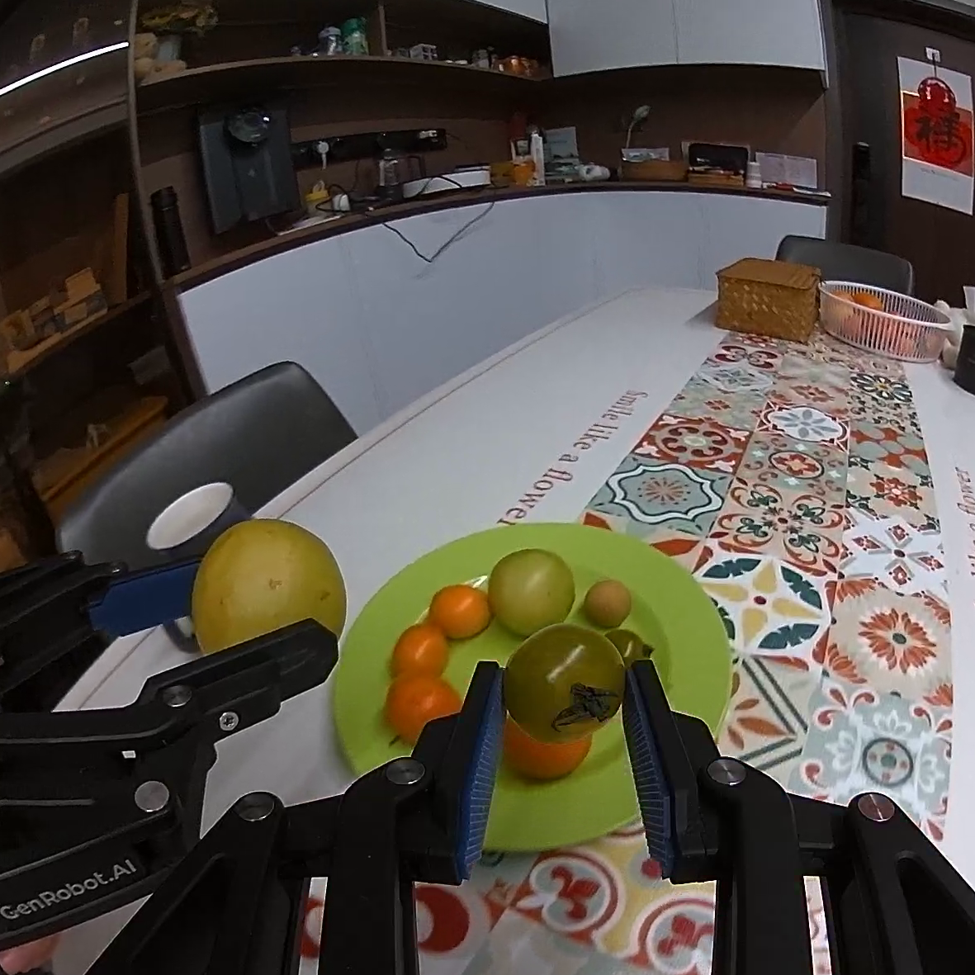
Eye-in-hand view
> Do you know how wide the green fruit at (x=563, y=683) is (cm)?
Just about 2.9 centimeters.
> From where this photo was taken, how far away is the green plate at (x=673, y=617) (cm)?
Depth: 28.7 centimeters.
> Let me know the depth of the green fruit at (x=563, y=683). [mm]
About 110 millimeters.
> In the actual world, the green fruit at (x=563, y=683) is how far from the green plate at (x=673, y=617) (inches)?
approx 7.4 inches
